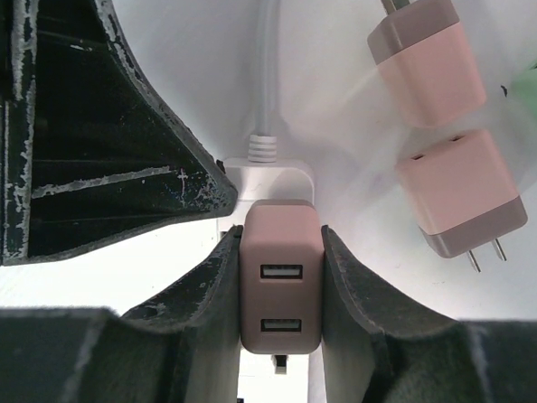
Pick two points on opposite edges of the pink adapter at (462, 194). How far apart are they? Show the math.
Actual span ≈ 4.5 cm
Edges: (439, 143), (484, 243)
Apparent span = √((484 − 439)² + (243 − 143)²) = 110 px
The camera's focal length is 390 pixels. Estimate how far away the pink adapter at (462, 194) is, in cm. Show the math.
Depth = focal length × actual span / apparent span = 390 × 4.5 / 110 = 16.0 cm
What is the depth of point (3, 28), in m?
0.08
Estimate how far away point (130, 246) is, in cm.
19.9
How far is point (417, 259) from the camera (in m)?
0.19
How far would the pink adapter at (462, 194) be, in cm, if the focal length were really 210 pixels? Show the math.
Depth = focal length × actual span / apparent span = 210 × 4.5 / 110 = 8.6 cm
